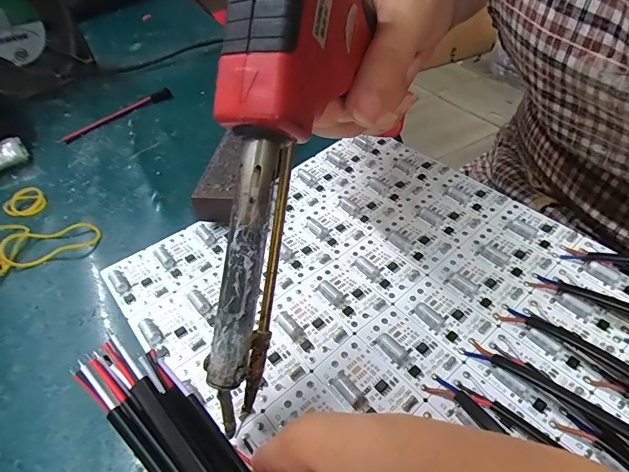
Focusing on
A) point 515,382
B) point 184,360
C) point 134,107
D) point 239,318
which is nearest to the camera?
point 239,318

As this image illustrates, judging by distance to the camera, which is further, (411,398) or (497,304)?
(497,304)

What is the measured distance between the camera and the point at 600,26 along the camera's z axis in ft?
0.500

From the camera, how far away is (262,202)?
0.129 meters

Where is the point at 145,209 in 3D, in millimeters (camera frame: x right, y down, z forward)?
(-109, -17, 250)

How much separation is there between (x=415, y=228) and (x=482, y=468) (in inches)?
6.06

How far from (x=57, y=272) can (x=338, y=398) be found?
171 millimetres

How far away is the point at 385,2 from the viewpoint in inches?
6.83

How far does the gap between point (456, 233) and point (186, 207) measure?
0.543 ft

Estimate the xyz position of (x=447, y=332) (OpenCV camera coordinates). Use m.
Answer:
(0.060, 0.043, 0.175)

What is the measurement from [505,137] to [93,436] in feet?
1.156

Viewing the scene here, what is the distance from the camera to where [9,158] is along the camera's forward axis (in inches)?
11.30

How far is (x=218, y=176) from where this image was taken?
227 millimetres

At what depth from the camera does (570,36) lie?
166mm

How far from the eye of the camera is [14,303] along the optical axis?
8.00 inches

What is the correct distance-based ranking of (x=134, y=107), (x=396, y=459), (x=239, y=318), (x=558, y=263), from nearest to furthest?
(x=396, y=459) < (x=239, y=318) < (x=558, y=263) < (x=134, y=107)

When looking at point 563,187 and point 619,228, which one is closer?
point 619,228

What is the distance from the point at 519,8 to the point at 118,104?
1.074ft

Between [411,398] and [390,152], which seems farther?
[390,152]

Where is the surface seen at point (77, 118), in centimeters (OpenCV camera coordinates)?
(-21.3, -10.6, 34.8)

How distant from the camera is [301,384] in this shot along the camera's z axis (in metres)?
0.163

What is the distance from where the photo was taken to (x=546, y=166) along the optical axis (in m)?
0.261

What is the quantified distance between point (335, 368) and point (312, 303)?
35 millimetres
